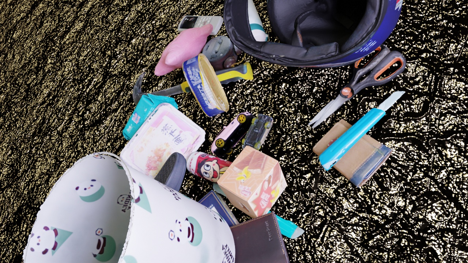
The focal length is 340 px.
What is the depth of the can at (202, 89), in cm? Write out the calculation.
Edge pixels: (191, 58), (219, 114)
Physical size across the view: about 14.7 cm
Size in pixels = sqrt((219 - 191)^2 + (114 - 58)^2) = 63 px
Distance from the camera = focal length * physical size / size in pixels = 340 * 14.7 / 63 = 79.3 cm
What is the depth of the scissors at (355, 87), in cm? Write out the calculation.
Edge pixels: (308, 124), (406, 61)
Physical size across the view: about 23.3 cm
Size in pixels = sqrt((406 - 308)^2 + (124 - 61)^2) = 117 px
Distance from the camera = focal length * physical size / size in pixels = 340 * 23.3 / 117 = 67.7 cm
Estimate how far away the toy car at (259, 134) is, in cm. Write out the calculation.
Edge pixels: (260, 113), (244, 148)
Physical size across the view: about 8.4 cm
Size in pixels = sqrt((260 - 244)^2 + (148 - 113)^2) = 38 px
Distance from the camera = focal length * physical size / size in pixels = 340 * 8.4 / 38 = 75.2 cm
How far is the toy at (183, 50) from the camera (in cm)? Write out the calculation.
Edge pixels: (156, 75), (210, 24)
Physical size across the view: about 20.1 cm
Size in pixels = sqrt((210 - 156)^2 + (75 - 24)^2) = 74 px
Distance from the camera = focal length * physical size / size in pixels = 340 * 20.1 / 74 = 92.4 cm
